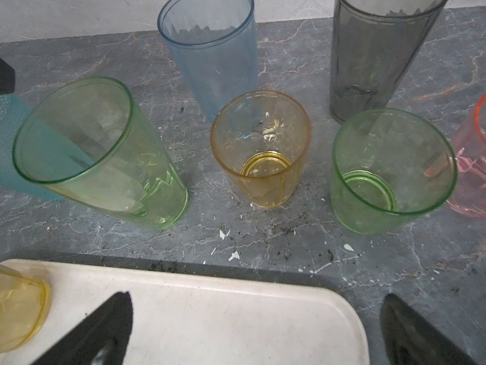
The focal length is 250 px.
Measured against the claw, the short green tumbler @ (x=89, y=148) lies left.
In the pointing direction, the distance still to close between the jaws and the short green tumbler @ (x=89, y=148) is 130 mm.
